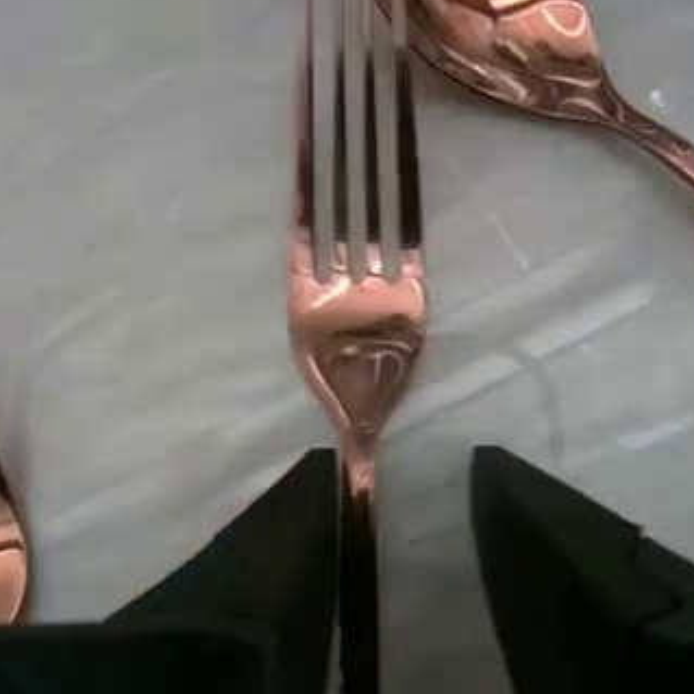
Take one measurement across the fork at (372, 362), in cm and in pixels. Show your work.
True size: about 1.8 cm
Edge pixels: (299, 362), (414, 362)
Size in the image = 414 - 299 = 115 px
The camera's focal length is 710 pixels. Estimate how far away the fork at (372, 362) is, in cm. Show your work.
Depth = focal length * true size / size in the image = 710 * 1.8 / 115 = 11.1 cm
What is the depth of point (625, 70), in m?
0.12
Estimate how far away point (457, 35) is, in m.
0.12
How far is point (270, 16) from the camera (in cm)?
12.5
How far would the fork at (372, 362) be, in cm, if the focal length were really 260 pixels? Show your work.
Depth = focal length * true size / size in the image = 260 * 1.8 / 115 = 4.1 cm
